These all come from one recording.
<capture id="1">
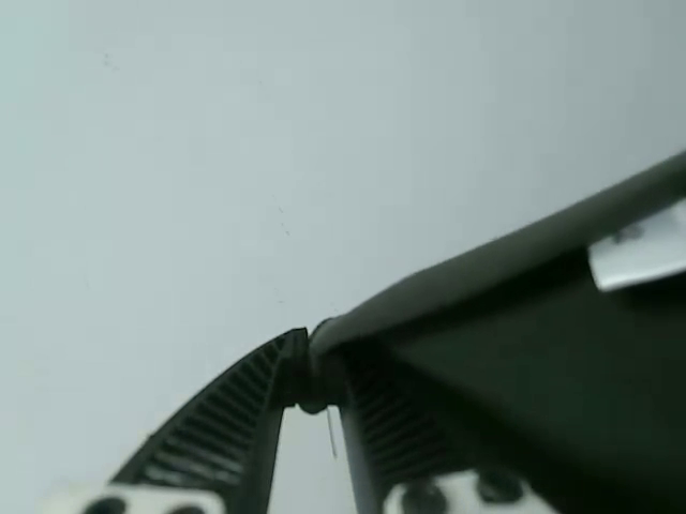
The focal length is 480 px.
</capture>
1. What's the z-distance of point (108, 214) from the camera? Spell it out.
Twenty-six centimetres.
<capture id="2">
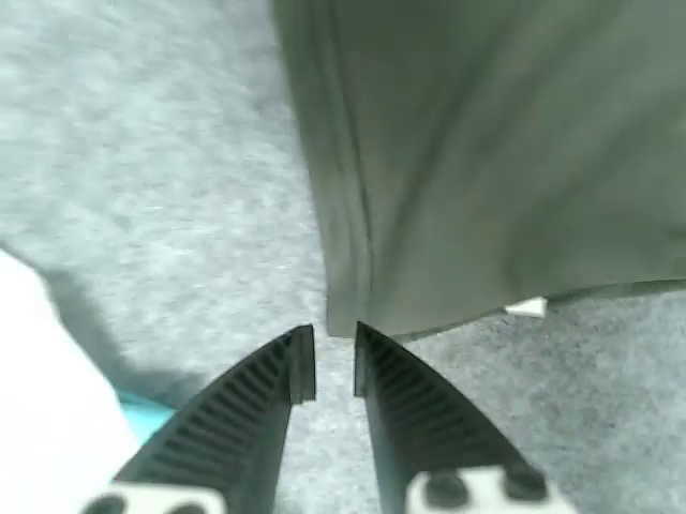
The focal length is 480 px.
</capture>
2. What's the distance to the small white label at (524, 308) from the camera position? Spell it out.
Twenty centimetres.
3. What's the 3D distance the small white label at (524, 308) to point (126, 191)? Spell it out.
Sixteen centimetres.
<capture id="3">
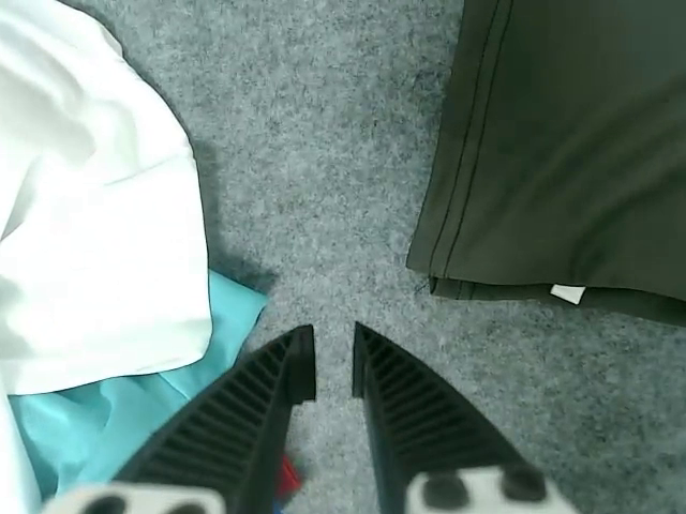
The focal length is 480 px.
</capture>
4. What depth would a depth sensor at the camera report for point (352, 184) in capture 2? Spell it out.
Eighteen centimetres.
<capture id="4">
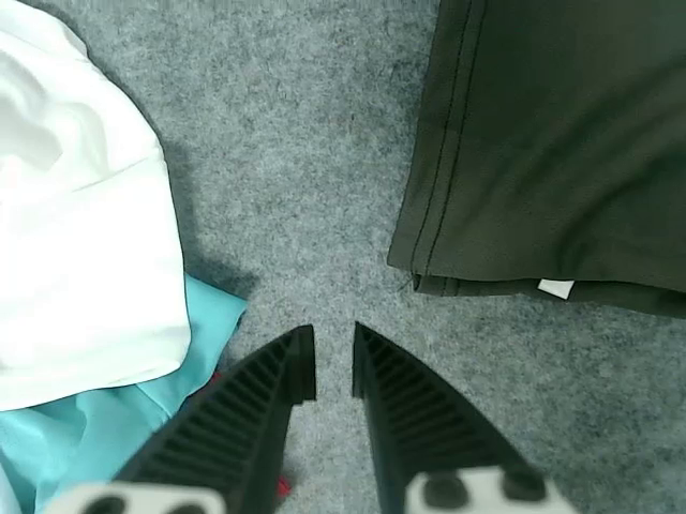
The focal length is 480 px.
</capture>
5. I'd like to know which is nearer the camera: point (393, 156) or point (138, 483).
Point (138, 483).
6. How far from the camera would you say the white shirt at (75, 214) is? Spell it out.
Twenty centimetres.
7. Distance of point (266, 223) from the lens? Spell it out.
Twenty-three centimetres.
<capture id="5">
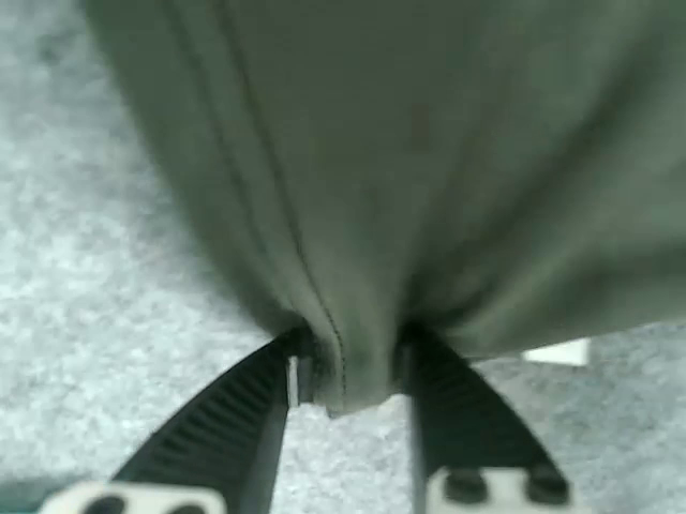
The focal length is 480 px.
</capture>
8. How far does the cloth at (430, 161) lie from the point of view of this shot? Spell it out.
Nine centimetres.
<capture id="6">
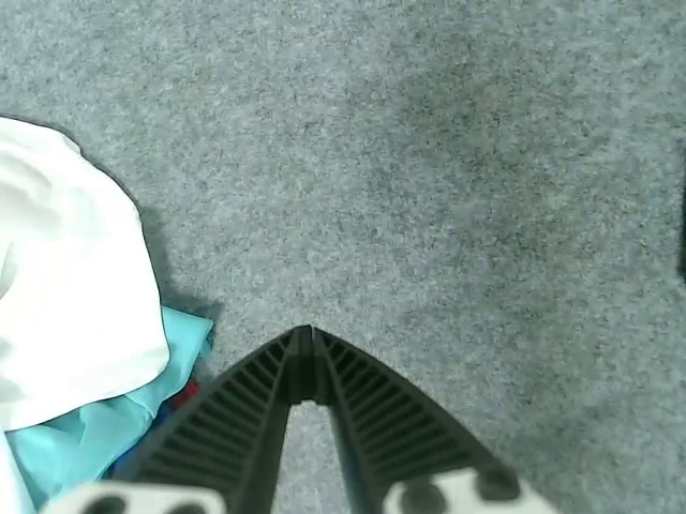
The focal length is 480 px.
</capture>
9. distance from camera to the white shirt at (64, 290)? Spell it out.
Twenty-six centimetres.
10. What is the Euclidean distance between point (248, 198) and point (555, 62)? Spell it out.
Nineteen centimetres.
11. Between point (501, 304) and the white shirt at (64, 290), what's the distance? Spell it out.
Twenty-four centimetres.
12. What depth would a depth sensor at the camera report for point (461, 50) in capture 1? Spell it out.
Twenty-six centimetres.
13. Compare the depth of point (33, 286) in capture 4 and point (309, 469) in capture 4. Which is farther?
Point (309, 469) in capture 4.
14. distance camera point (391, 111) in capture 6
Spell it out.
Twenty-seven centimetres.
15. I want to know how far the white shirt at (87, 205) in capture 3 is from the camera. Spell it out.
Twenty-one centimetres.
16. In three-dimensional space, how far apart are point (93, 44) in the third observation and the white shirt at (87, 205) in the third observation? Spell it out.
Seven centimetres.
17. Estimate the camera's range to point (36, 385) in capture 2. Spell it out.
Nineteen centimetres.
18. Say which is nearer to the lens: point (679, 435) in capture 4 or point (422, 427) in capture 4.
Point (422, 427) in capture 4.
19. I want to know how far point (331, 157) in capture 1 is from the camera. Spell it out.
Twenty-seven centimetres.
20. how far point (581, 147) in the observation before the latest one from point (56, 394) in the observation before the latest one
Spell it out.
Thirteen centimetres.
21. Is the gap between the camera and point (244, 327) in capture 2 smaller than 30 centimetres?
Yes.
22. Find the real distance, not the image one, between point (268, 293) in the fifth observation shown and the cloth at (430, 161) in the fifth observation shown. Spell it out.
Five centimetres.
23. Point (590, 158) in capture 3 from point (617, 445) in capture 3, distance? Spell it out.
Fourteen centimetres.
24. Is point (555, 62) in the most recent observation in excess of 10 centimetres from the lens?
Yes.
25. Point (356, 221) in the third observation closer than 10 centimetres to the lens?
No.
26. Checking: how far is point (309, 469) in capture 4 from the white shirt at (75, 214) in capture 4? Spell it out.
Sixteen centimetres.
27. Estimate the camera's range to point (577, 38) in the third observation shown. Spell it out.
Twenty-one centimetres.
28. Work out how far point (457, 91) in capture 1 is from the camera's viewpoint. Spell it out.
Twenty-seven centimetres.
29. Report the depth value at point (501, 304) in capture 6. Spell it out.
Twenty-seven centimetres.
